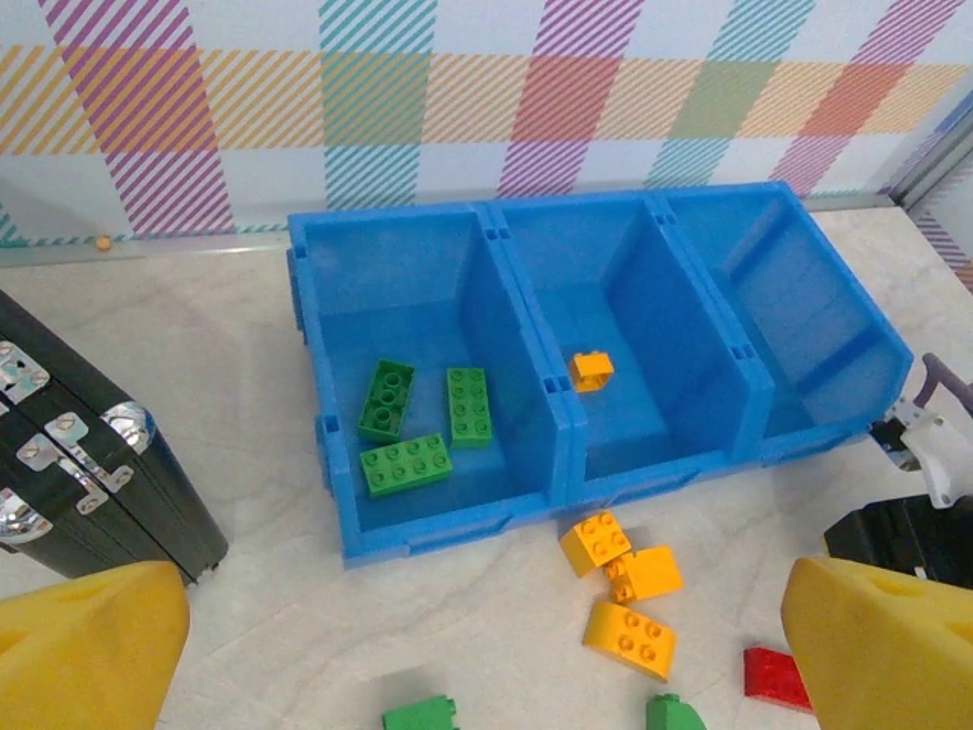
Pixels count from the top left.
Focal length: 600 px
Suppose a hand passes sideways just in front of the lens, blocking the yellow lego at (x=619, y=631) earlier than the green lego at (x=472, y=426). From which side, right or left, did it enter?

Right

Would you need to subtract from the black case at (x=58, y=402)'s x-coordinate to reach the centre's x?

No

